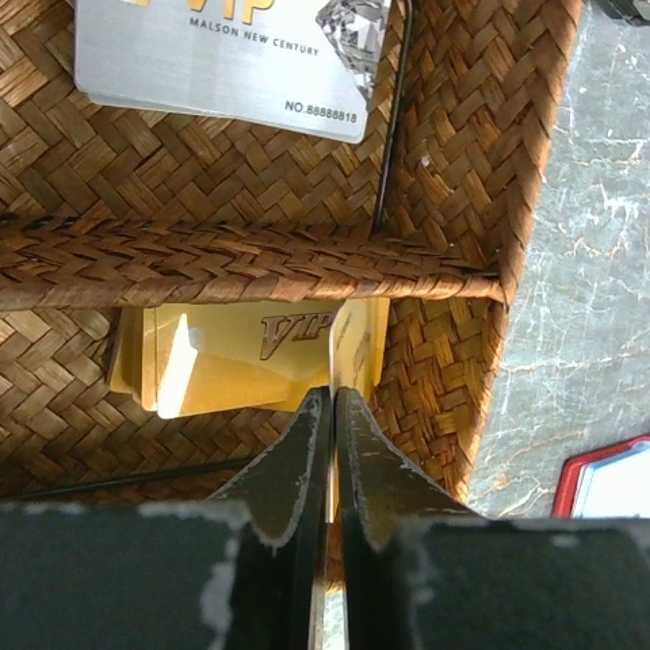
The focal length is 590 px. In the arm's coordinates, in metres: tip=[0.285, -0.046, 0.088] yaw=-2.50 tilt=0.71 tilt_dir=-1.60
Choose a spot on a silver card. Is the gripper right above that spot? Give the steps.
Silver card: pixel (225, 60)
Where the gripper would land: (259, 337)
Error right in the picture ≈ -0.006 m
Error up in the picture ≈ 0.082 m
Picture right, in the arm's axes = (cos(yaw), sin(yaw)) = (cos(-2.50), sin(-2.50)) = (-0.801, -0.598)
Picture up, in the arm's axes = (-sin(yaw), cos(yaw)) = (0.598, -0.801)
Move = error right × picture right + error up × picture up = -0.006 × (-0.801, -0.598) + 0.082 × (0.598, -0.801) = (0.054, -0.062) m
Goal = tip + move = (0.285, -0.046) + (0.054, -0.062) = (0.339, -0.108) m
Length of the move = √(0.054² + (-0.062)²) = 0.082 m
Lined up (within 0.02 m)? 0.082 ≥ 0.02, so no
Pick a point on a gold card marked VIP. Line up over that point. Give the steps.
Gold card marked VIP: pixel (217, 359)
Where the gripper would land: (259, 337)
Error right in the picture ≈ -0.014 m
Error up in the picture ≈ -0.006 m
Picture right, in the arm's axes = (cos(yaw), sin(yaw)) = (cos(-2.50), sin(-2.50)) = (-0.801, -0.598)
Picture up, in the arm's axes = (-sin(yaw), cos(yaw)) = (0.598, -0.801)
Move = error right × picture right + error up × picture up = -0.014 × (-0.801, -0.598) + (-0.006) × (0.598, -0.801) = (0.008, 0.013) m
Goal = tip + move = (0.285, -0.046) + (0.008, 0.013) = (0.293, -0.033) m
Length of the move = √(0.008² + 0.013²) = 0.015 m
Already lined up (within 0.02 m)? 0.015 < 0.02, so yes
